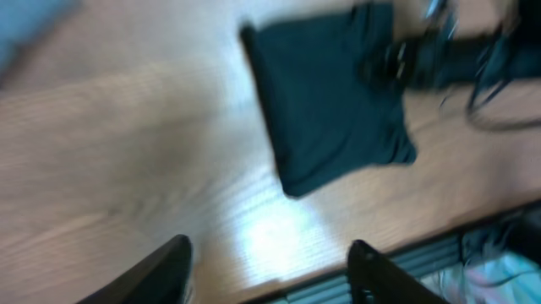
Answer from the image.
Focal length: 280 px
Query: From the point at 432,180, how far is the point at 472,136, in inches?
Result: 3.7 inches.
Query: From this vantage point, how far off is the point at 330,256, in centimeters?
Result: 43.5 centimeters.
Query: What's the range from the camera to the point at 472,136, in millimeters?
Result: 432 millimeters.
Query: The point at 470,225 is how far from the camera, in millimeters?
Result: 468 millimeters.
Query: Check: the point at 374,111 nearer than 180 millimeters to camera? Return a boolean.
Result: False
